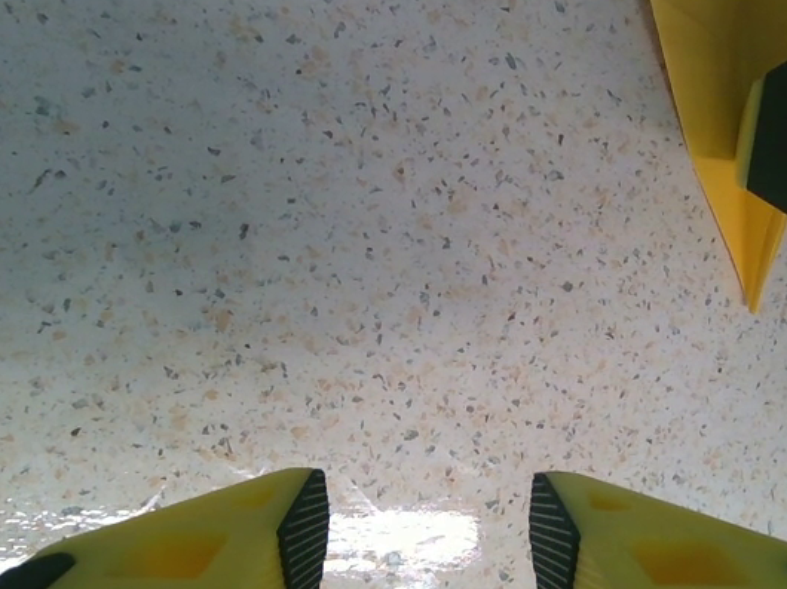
Prompt: Quick one: in the hand's frame, is the paper at pixel (743, 0) up or down from the tool line, and how far in cm? No need to be exact. Reply in plain English.
Response: From the hand camera's perspective, the paper at pixel (743, 0) is offset from the gripper centerline by 7 centimetres up.

Prompt: Determine the axial distance between the fingertips and the paper at pixel (743, 0). Use cm. No need to be exact. Reply in plain English.
Response: The remaining forward travel before the fingers are even with the paper at pixel (743, 0) is 17 centimetres.

Prompt: How much do the fingers need to go left or right to get in line with the paper at pixel (743, 0) in cm? No need to be exact. Reply in plain English.
Response: The lateral offset of the paper at pixel (743, 0) from the gripper fingertips is 11 centimetres right.

